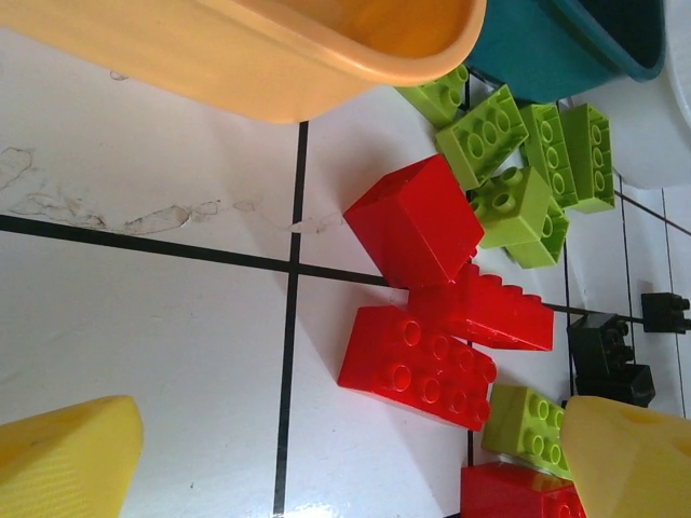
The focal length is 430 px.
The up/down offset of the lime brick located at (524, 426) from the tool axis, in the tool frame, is 8.2 cm down.
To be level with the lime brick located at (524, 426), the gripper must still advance 7.2 cm.
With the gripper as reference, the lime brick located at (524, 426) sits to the right.
